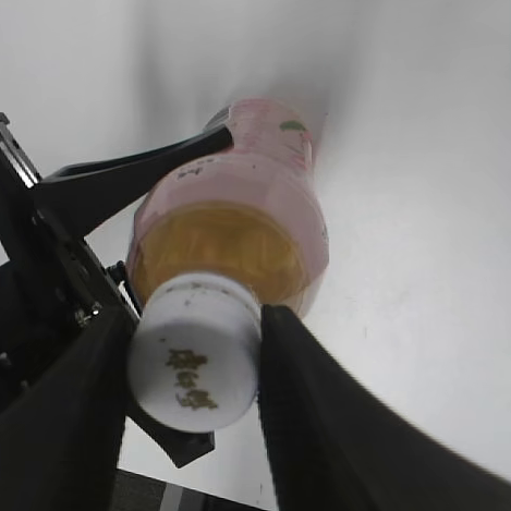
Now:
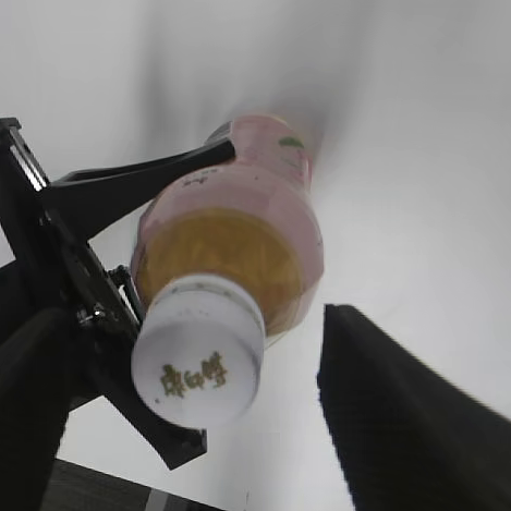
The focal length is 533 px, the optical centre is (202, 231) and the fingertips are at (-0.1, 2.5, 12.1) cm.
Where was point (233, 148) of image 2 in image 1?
[230, 136]
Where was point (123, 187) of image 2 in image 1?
[117, 181]
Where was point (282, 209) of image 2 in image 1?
[282, 199]
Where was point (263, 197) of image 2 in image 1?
[261, 187]
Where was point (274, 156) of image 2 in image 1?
[273, 141]
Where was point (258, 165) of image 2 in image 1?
[257, 152]
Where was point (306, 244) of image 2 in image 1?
[309, 234]
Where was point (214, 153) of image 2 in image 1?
[210, 141]
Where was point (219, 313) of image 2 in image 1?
[215, 314]
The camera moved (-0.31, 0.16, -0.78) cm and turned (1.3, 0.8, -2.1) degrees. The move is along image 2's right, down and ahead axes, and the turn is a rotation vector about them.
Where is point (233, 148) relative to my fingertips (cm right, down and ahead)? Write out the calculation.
Same point in image 1: (230, 136)
Lens distortion: small
With the camera's turn undone = (230, 136) rotated by (-1.3, -0.8, 2.1) degrees = (226, 149)
Disparity in x = 226 - 233 = -7 px, too small to triangulate
Depth ~ 20.4 cm
Right of the camera = (x - centre x) * depth / focal length = (233 - 202) * 20.4 / 533 = 1.2 cm
Down from the camera = (y - centre y) * depth / focal length = (148 - 231) * 20.4 / 533 = -3.2 cm
From the fingertips = (right, down, depth) - fingertips = (1.2, -3.2, 20.4) - (-0.1, 2.5, 12.1) = (1.3, -5.7, 8.3) cm
Between the fingers? no
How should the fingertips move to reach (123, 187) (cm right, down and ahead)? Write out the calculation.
Same point in image 1: (117, 181)
Lens distortion: small
With the camera's turn undone = (117, 181) rotated by (-1.3, -0.8, 2.1) degrees = (111, 190)
Disparity in x = 111 - 123 = -12 px
Pixels from centre = 111 - 202 = -91 px
Depth = (focal length * move right - pixels from centre * move ahead) / disparity = (533 * (-0.31) - (-91) * (-0.78)) / (-12) = (-165.23 - 70.98) / (-12) = -236.21 / (-12) = 19.7 cm
Right of the camera = (x - centre x) * depth / focal length = (123 - 202) * 19.7 / 533 = -2.9 cm
Down from the camera = (y - centre y) * depth / focal length = (187 - 231) * 19.7 / 533 = -1.6 cm
From the fingertips = (right, down, depth) - fingertips = (-2.9, -1.6, 19.7) - (-0.1, 2.5, 12.1) = (-2.8, -4.1, 7.6) cm
Between the fingers? no
